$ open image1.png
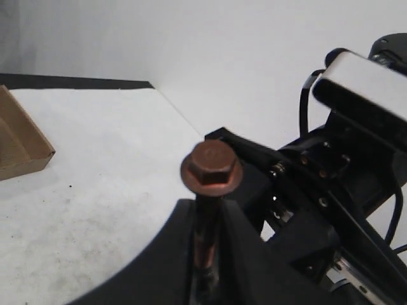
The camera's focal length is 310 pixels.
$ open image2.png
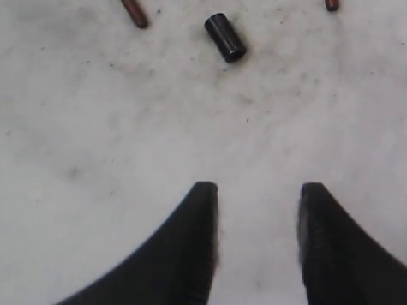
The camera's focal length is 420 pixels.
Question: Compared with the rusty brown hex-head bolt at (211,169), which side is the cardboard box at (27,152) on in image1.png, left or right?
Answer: left

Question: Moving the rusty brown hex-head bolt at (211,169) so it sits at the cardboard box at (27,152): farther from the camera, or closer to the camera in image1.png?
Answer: farther

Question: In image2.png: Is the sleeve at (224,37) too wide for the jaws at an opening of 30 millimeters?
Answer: no

